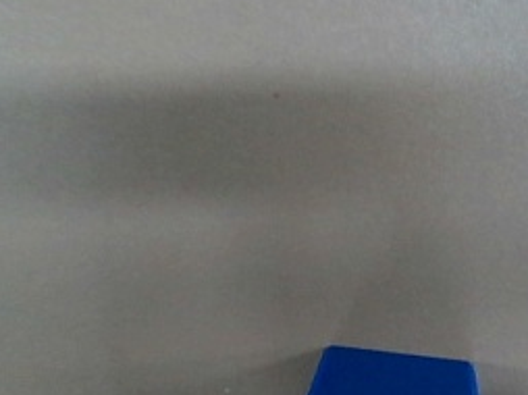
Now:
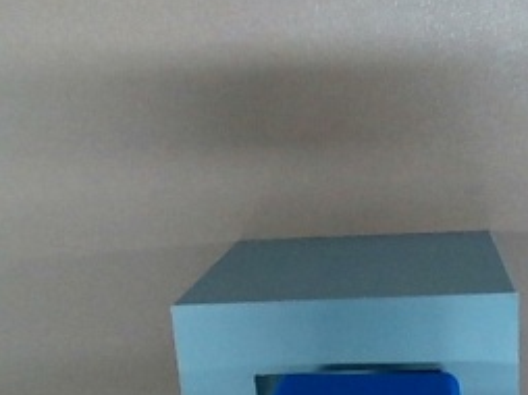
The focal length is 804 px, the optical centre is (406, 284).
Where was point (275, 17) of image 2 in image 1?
out of view
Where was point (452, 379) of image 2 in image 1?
moved
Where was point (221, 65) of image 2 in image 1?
out of view
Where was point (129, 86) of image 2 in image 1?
out of view
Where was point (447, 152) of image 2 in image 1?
out of view
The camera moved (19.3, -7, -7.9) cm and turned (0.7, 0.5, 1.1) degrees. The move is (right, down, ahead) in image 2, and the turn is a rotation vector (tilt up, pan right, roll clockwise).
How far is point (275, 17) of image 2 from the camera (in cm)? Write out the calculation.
In image 1: out of view, so can't triangulate
Estimated depth: about 26.4 cm
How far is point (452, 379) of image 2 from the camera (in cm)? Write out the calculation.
In image 1: it moved, so can't triangulate
Estimated depth: about 20.1 cm
